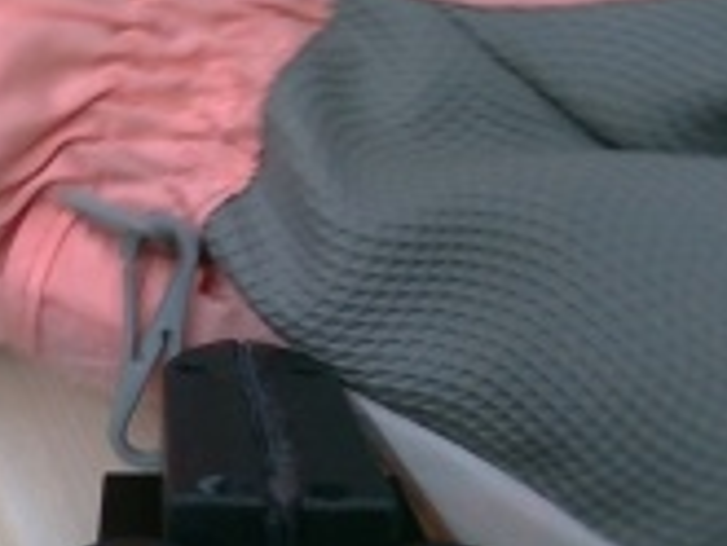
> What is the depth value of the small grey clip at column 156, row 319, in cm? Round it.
10 cm
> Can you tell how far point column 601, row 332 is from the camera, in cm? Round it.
9 cm
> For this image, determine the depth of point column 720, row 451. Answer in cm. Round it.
9 cm
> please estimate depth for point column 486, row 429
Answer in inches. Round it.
4 in
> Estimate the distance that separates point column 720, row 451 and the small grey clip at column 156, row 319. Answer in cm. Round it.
5 cm
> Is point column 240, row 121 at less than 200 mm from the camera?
Yes
